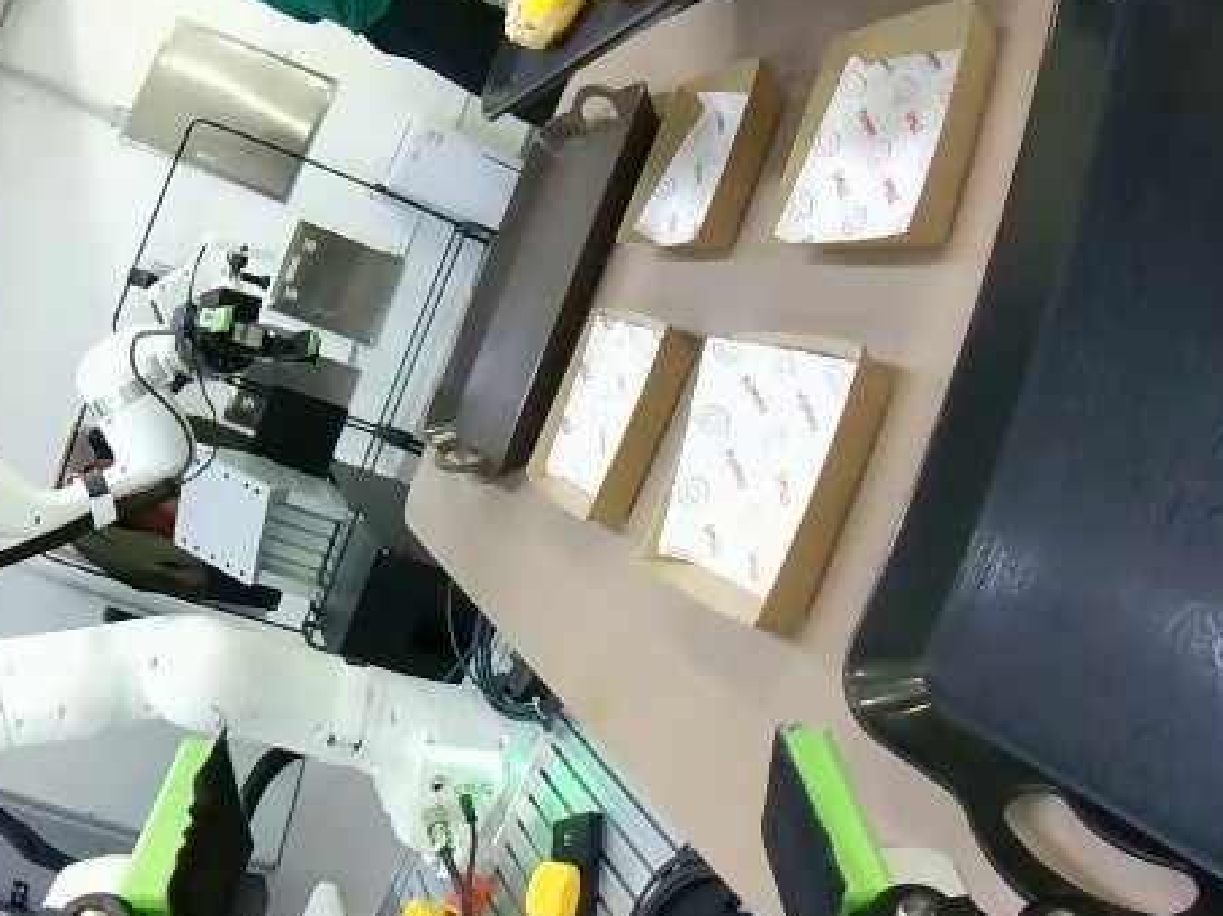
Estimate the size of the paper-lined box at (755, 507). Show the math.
Physical size ≈ 14.8 cm
Opposite edges: (725, 610), (805, 338)
Size in the image = sqrt((805 - 725)^2 + (610 - 338)^2) = 284 px
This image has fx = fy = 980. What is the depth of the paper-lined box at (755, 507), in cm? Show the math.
Distance from the camera = focal length * physical size / size in the image = 980 * 14.8 / 284 = 51.1 cm
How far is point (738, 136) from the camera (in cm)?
62.0
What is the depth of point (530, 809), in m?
0.927
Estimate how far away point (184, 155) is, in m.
4.065
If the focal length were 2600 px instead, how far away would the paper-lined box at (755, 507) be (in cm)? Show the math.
Distance from the camera = focal length * physical size / size in the image = 2600 * 14.8 / 284 = 135.5 cm
